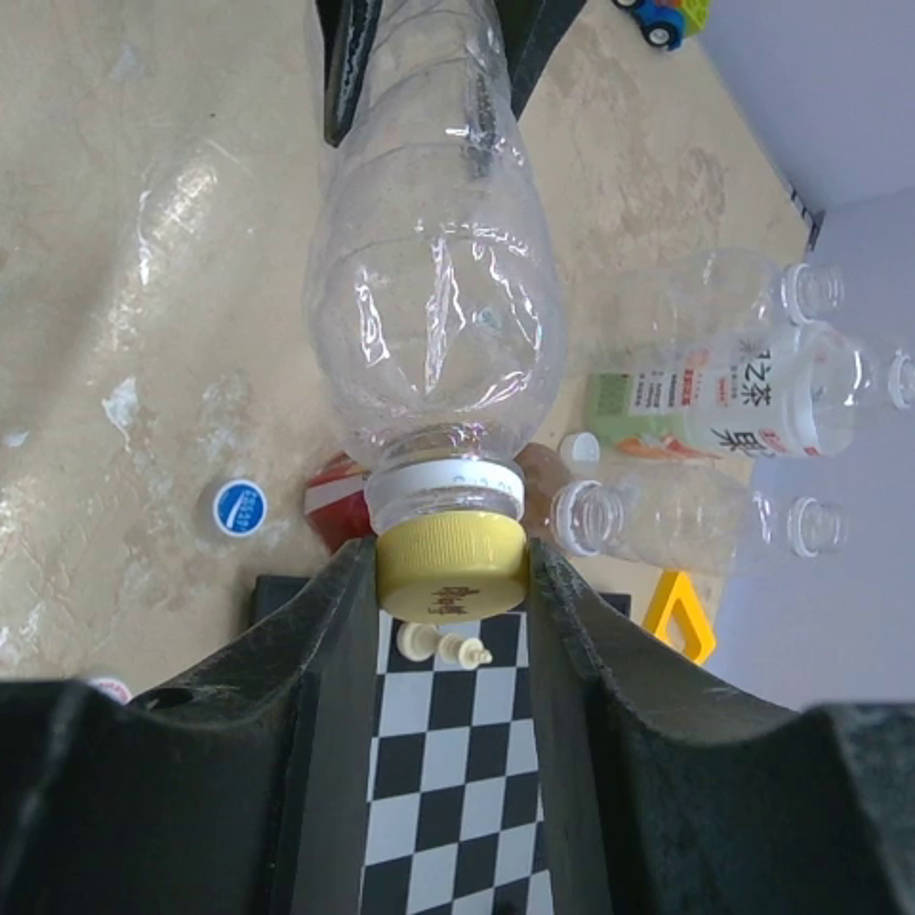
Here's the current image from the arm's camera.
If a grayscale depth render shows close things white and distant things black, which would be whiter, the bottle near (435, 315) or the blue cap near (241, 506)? The bottle.
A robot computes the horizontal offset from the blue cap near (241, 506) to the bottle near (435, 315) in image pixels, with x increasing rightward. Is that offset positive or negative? Positive.
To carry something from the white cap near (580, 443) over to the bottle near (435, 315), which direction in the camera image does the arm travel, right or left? Left.
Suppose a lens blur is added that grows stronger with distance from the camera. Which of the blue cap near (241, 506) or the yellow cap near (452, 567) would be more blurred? The blue cap.
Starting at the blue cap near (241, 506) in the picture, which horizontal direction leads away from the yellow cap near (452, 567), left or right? Left.
